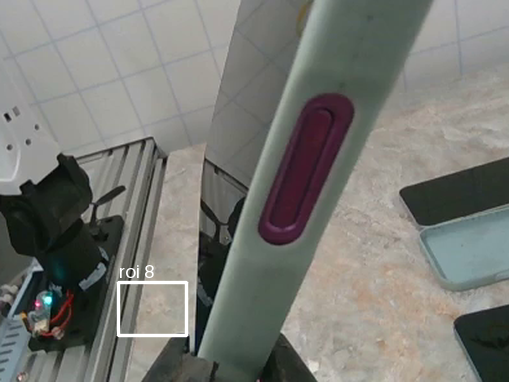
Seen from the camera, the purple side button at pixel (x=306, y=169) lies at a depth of fifty-eight millimetres.
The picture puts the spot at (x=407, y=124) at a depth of six hundred fifty-five millimetres.
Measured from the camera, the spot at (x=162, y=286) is five hundred twenty-four millimetres away.
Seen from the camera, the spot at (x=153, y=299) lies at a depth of five hundred nine millimetres.
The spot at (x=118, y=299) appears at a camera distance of five hundred twenty-four millimetres.
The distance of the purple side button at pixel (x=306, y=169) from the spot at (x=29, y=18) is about seven hundred sixty-four millimetres.
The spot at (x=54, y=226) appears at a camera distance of four hundred seventy-five millimetres.
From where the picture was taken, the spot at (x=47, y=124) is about seven hundred ninety-six millimetres away.
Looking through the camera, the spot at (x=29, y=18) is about seven hundred millimetres away.
